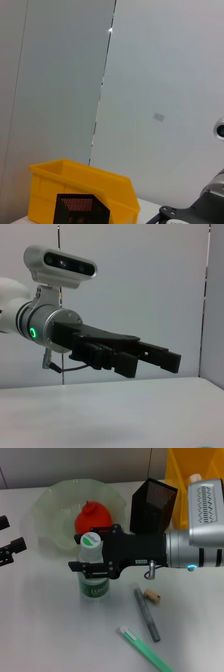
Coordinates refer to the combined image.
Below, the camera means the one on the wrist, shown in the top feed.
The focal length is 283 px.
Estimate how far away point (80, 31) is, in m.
0.783
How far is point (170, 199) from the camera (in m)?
0.870
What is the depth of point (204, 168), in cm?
83.4
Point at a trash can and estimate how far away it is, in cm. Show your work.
Position in the image: (67, 187)
Endpoints: (30, 191), (134, 191)
Size in the image = 134 − 30 = 104 px
Physical size ≈ 22.6 cm
Distance = focal length × physical size / size in the image = 283 × 22.6 / 104 = 61.5 cm
